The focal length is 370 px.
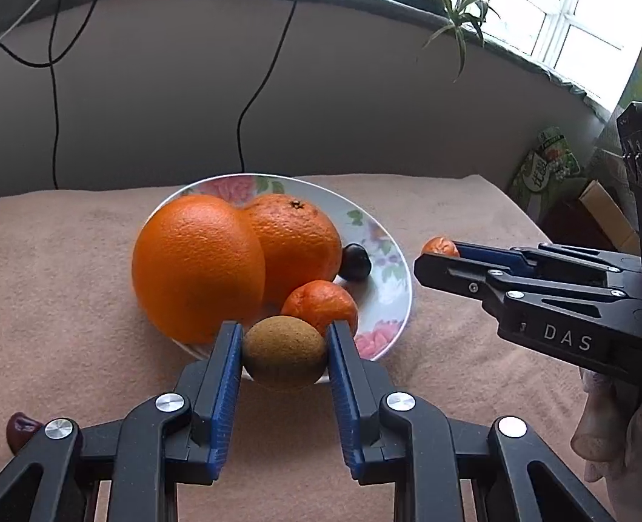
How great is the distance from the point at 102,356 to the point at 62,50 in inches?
12.72

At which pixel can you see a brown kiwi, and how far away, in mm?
(285,351), 106 mm

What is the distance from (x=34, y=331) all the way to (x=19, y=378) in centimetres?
3.3

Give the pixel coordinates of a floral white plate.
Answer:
[387,294]

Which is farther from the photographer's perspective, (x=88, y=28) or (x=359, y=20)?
(x=359, y=20)

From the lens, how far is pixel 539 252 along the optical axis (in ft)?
0.632

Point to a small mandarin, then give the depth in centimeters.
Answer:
(321,307), 18.3 centimeters

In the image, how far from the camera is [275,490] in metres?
0.157

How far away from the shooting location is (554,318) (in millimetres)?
119

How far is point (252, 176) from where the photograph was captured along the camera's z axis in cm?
28.9

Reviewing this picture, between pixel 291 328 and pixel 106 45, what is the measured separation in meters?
0.371

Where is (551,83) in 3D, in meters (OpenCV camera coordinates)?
(0.519, -0.373, 0.635)

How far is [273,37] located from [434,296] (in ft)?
1.084

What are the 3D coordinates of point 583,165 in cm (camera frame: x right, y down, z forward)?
(85.8, -28.4, 95.8)

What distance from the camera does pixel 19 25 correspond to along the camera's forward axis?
0.228m

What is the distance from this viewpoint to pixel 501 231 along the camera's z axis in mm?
402

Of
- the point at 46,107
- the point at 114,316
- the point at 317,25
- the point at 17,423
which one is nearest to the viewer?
the point at 17,423

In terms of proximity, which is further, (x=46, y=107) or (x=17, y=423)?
(x=46, y=107)

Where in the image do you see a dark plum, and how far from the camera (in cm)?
(356, 262), 24.5 cm

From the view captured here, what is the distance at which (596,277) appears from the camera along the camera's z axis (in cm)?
15.9

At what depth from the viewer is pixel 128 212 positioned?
264 mm
